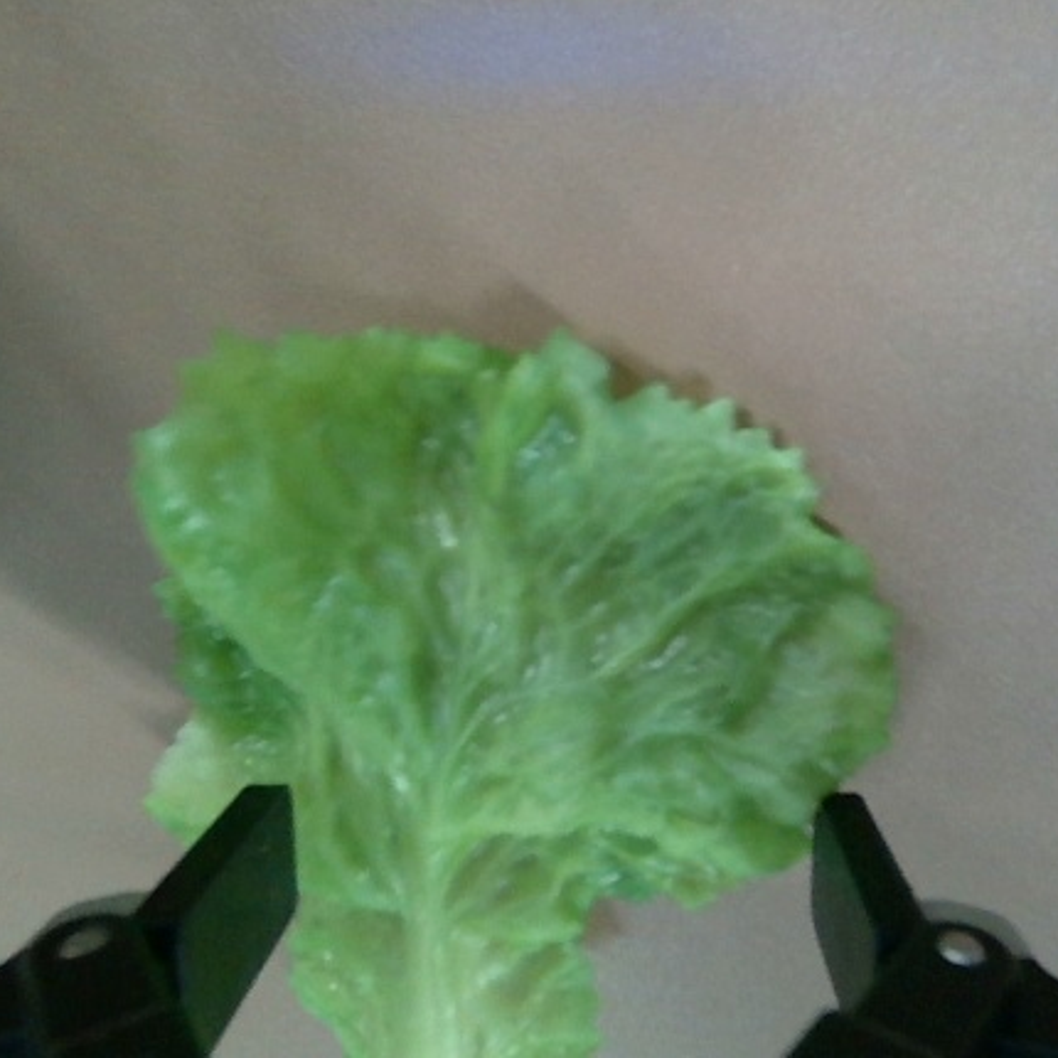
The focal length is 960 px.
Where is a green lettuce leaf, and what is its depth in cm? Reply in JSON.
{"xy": [537, 628], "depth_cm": 13.0}
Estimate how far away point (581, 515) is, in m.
0.127
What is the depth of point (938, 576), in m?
0.139
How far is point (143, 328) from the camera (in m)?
0.144
